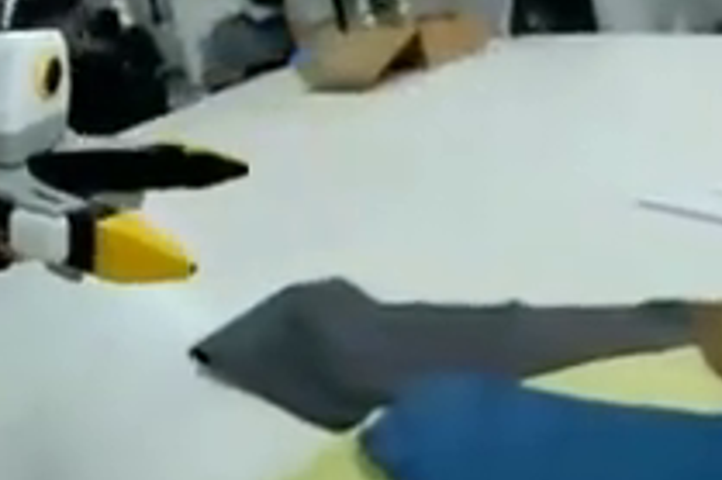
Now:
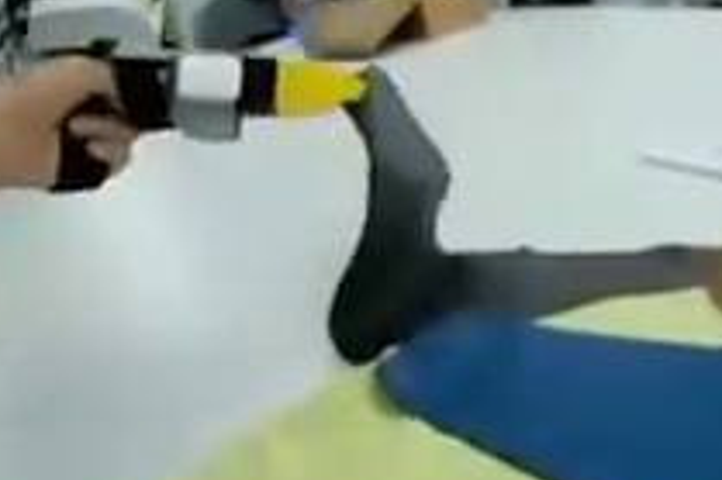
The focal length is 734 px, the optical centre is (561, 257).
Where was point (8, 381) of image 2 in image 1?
[0, 431]
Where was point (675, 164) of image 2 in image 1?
[672, 206]
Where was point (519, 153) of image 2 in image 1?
[514, 195]
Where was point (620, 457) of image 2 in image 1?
out of view
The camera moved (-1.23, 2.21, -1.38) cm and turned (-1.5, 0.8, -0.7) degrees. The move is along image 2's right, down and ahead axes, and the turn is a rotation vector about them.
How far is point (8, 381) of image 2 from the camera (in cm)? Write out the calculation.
Match in image 1: (0, 431)
Lens distortion: too large to triangulate
Estimated depth ≈ 44.5 cm
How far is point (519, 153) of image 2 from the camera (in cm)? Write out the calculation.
Match in image 1: (514, 195)
Lens distortion: small
With the camera's turn undone = (514, 195) rotated by (1.5, -0.8, 0.7) degrees = (504, 175)
Parallax in y = 175 - 153 = 22 px
Pixels from centre = 175 - 257 = -82 px
Depth = (focal length * move down - pixels from centre * move ahead) / parallax = (734 * 2.21 - (-82) * (-1.38)) / 22 = (1622.14 - 113.16) / 22 = 1508.98 / 22 = 68.6 cm
